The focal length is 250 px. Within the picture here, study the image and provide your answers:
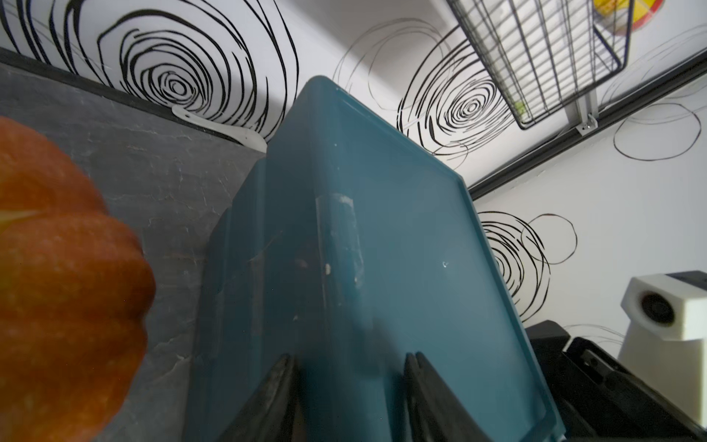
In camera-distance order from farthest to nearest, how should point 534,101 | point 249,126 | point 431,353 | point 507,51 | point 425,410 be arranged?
point 249,126, point 534,101, point 507,51, point 431,353, point 425,410

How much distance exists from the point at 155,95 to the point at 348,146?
34.2 centimetres

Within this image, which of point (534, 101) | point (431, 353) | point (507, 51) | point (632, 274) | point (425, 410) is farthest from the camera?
point (632, 274)

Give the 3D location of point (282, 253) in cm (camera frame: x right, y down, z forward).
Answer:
(-3.6, 1.5, 13.0)

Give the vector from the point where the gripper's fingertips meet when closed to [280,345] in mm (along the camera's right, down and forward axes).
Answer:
(-32, 0, 15)

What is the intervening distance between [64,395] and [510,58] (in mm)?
319

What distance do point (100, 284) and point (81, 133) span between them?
0.225 m

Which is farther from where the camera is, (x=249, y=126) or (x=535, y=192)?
(x=535, y=192)

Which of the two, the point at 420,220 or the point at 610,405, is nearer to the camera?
the point at 420,220

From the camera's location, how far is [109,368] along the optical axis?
0.124 metres

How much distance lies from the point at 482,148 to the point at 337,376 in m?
0.678

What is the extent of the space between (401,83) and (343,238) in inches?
15.46

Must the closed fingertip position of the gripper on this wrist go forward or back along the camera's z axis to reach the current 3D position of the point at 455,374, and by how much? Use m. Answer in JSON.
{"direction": "forward", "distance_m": 0.028}

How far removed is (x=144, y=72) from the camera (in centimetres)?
30.6

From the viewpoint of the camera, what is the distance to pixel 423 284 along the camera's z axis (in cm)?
13.7

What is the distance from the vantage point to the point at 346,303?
89 millimetres

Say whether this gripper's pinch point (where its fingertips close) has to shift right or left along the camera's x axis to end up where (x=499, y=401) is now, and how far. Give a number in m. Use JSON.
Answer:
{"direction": "right", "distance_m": 0.086}

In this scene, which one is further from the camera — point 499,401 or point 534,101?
point 534,101

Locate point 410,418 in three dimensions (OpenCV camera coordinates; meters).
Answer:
(0.020, 0.061, 0.083)

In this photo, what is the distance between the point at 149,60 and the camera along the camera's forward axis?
0.974ft

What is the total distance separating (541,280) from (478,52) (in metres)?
0.660

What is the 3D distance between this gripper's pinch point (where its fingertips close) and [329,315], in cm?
2.2

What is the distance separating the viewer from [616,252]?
0.548 m

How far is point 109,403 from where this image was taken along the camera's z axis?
126 millimetres

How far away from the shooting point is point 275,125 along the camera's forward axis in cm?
41.7

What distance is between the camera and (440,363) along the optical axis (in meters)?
0.118

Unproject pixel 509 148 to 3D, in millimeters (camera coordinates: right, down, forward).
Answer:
(424, -187, 659)
